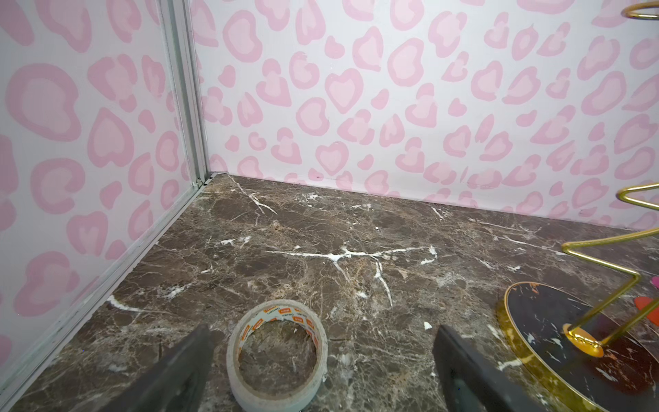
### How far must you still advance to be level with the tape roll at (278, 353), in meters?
0.085m

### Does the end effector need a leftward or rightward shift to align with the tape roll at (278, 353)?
left

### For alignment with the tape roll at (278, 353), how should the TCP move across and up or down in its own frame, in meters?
0.040m to the left, then 0.141m down

